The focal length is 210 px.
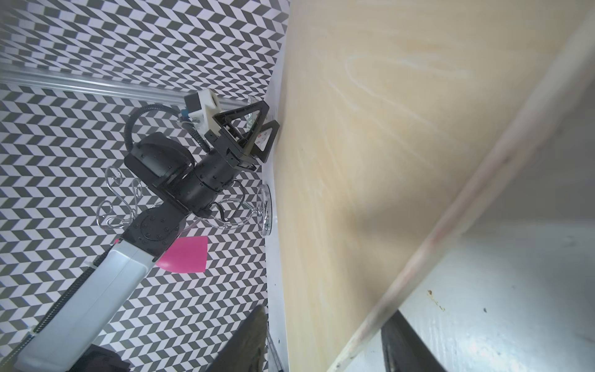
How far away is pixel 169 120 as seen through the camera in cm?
65.6

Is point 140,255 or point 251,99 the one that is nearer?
point 140,255

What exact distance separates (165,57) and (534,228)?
0.72m

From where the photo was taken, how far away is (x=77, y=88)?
0.57m

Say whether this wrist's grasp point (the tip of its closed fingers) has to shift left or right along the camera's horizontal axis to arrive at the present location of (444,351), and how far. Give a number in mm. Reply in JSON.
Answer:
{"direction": "right", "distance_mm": 77}

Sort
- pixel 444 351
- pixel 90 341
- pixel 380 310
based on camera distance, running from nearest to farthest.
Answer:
pixel 444 351, pixel 380 310, pixel 90 341

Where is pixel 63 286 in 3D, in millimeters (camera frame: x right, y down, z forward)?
(-649, 238, 559)

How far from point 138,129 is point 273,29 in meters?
0.49

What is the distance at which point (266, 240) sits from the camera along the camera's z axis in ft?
2.05

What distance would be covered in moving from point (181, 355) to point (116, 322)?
208 millimetres

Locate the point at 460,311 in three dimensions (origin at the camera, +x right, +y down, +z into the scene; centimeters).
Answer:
(8.2, 5.9, 10.9)

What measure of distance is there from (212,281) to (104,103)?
587 mm

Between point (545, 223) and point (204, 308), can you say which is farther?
point (204, 308)

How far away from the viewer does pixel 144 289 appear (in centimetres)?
60.6

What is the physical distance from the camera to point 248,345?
0.263 feet

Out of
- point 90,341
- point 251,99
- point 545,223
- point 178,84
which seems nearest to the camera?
point 545,223

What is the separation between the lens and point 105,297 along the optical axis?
0.30 meters

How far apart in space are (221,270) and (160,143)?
1.636ft

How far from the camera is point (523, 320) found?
0.291 feet

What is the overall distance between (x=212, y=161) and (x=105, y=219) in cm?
50.9

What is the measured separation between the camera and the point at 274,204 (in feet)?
1.65

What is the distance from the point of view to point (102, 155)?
23.45 inches

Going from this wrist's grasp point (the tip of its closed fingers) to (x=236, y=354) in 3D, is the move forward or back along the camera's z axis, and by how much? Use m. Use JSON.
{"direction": "back", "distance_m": 0.023}

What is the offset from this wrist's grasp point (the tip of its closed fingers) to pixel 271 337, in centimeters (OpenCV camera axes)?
(-8.7, 30.9, 45.2)

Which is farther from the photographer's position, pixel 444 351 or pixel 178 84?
pixel 178 84

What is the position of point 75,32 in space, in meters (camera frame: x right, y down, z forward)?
(-0.497, -0.321, 0.452)

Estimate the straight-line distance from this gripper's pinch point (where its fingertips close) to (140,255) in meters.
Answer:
0.33
